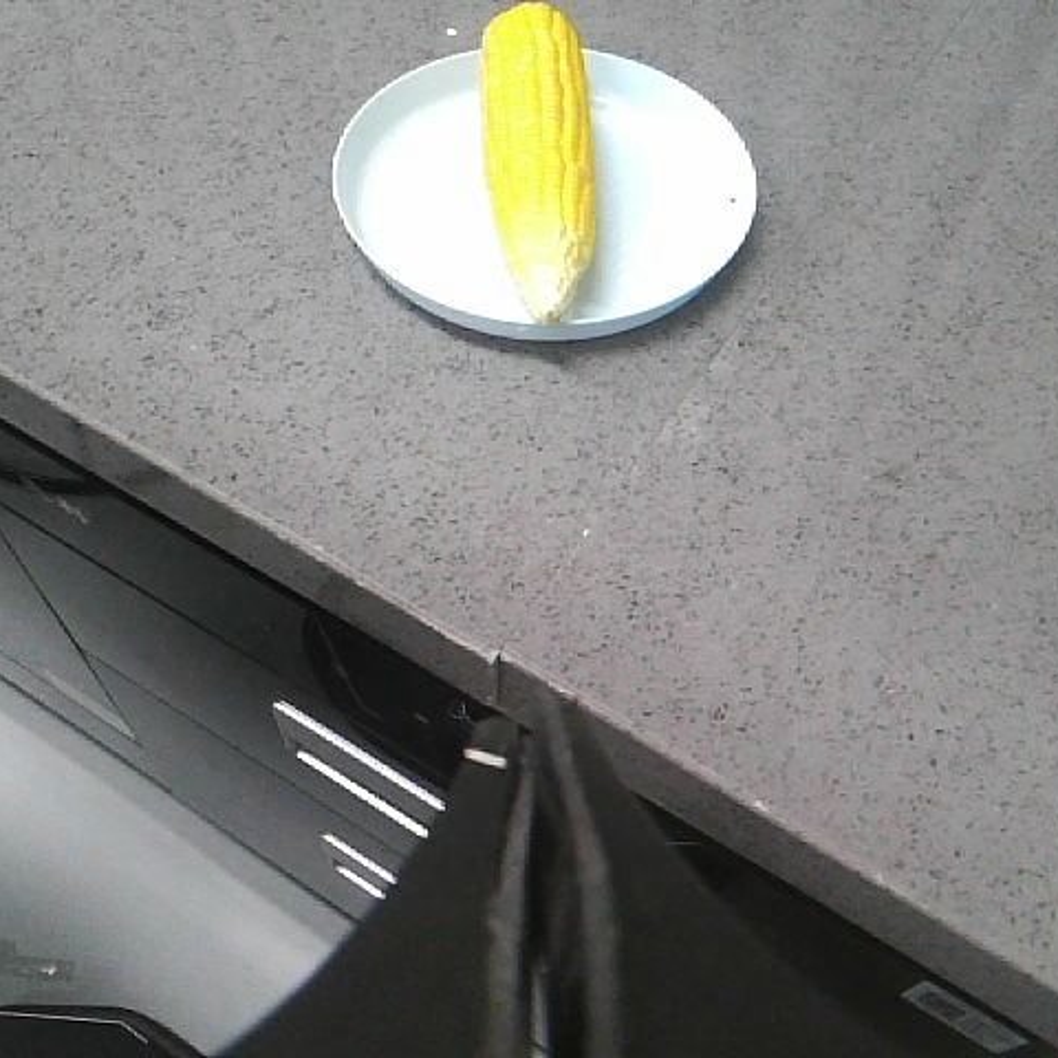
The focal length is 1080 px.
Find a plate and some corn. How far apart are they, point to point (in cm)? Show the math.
Plate: pixel (673, 166), depth: about 50.9 cm
Corn: pixel (532, 54), depth: about 47.4 cm
Offset in the image plane: about 7.6 cm
Depth offset = 50.9 - 47.4 = 3.5 cm
Straight-line distance = sqrt(offset in the image plane^2 + depth offset^2) = sqrt(7.6^2 + 3.5^2) = 8.4 cm
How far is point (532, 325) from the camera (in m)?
0.430
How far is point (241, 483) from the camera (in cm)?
40.2
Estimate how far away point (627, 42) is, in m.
0.573
